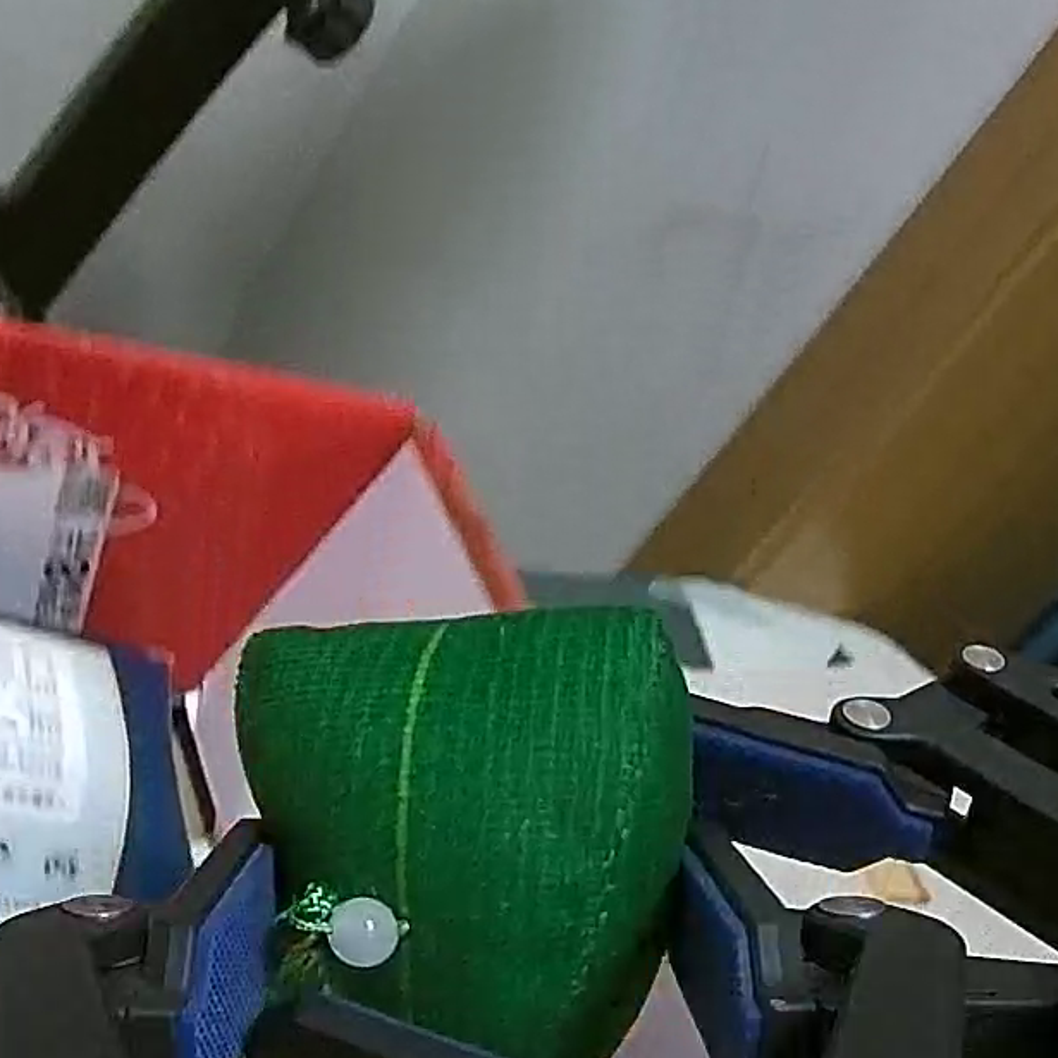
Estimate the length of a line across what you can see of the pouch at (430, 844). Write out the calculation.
Actual size: about 4.4 cm
Opposite edges: (276, 844), (683, 844)
Apparent size = 683 - 276 = 407 px
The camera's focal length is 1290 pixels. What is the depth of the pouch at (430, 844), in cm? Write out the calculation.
Distance from the camera = focal length * actual size / apparent size = 1290 * 4.4 / 407 = 13.9 cm
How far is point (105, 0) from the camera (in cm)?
87.6
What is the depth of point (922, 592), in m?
0.717
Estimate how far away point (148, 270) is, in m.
1.088
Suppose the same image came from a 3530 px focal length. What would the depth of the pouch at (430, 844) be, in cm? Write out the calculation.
Distance from the camera = focal length * actual size / apparent size = 3530 * 4.4 / 407 = 38.2 cm
